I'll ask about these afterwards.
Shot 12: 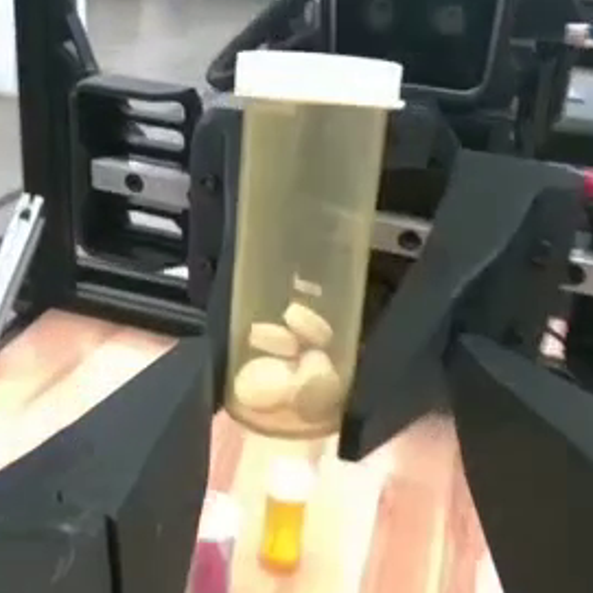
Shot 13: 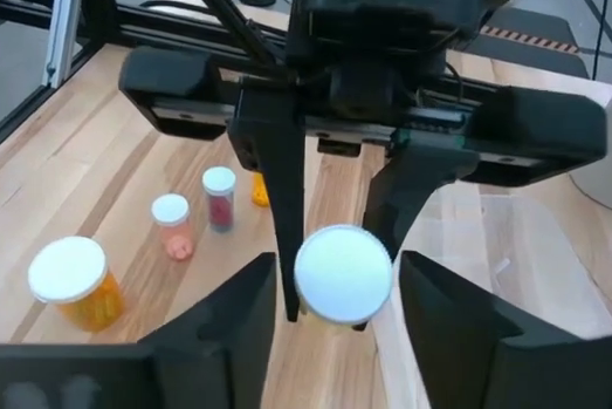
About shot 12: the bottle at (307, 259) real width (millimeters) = 22
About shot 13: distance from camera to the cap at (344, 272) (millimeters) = 102
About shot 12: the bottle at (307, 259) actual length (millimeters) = 63
